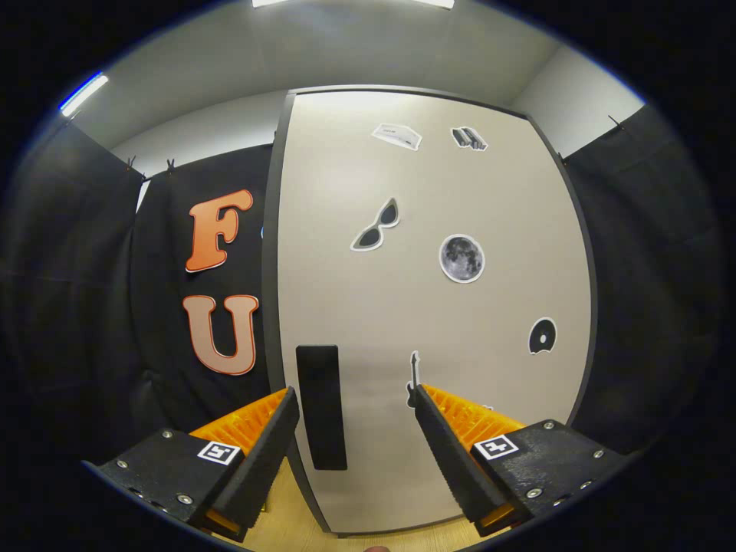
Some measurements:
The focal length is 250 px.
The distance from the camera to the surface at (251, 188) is 76.1 centimeters.
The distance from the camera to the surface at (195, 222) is 73.0 centimeters.
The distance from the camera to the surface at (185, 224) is 72.7 centimeters.
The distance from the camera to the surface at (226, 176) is 77.2 centimeters.
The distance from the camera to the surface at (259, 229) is 72.9 centimeters.
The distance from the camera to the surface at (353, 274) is 20.5 centimeters.
